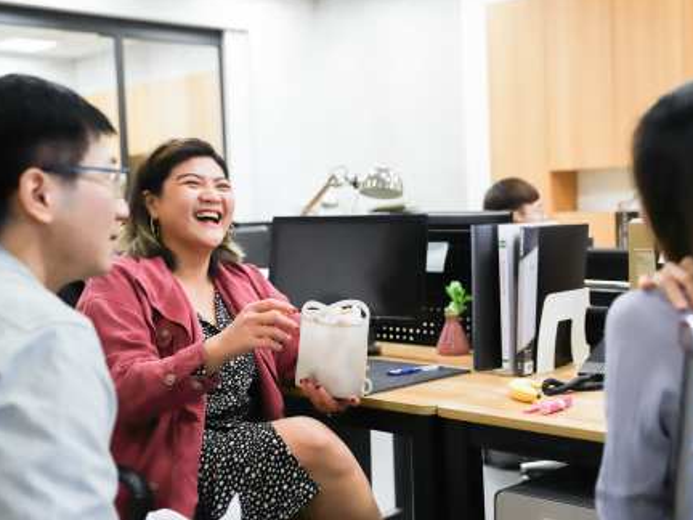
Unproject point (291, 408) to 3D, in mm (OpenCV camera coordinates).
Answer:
(-137, 368, 2299)

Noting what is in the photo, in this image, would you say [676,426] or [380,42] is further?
[380,42]

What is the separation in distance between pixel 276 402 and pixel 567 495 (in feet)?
2.21

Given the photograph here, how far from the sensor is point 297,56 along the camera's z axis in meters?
7.45

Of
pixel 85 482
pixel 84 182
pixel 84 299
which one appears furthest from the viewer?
pixel 84 299

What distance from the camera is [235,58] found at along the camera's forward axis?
700cm

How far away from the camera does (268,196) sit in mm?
7290

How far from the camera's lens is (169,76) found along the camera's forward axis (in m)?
6.90

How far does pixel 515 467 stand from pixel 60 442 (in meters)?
3.19

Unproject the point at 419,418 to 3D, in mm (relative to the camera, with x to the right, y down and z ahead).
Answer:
(156, 339, 1988)

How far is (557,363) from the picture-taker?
2.31 metres

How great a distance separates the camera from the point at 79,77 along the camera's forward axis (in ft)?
21.0

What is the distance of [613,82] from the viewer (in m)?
5.54

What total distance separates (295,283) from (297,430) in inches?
32.5

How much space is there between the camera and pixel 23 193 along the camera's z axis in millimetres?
1062

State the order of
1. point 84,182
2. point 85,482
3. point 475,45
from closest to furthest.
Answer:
point 85,482 < point 84,182 < point 475,45

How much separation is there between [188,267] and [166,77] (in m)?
5.00

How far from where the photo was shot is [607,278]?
110 inches

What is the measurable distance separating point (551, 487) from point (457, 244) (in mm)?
884

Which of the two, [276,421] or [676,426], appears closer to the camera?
[676,426]

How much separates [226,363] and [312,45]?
230 inches

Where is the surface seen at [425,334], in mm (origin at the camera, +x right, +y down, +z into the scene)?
(236, 222, 2761)

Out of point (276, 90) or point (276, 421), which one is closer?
point (276, 421)
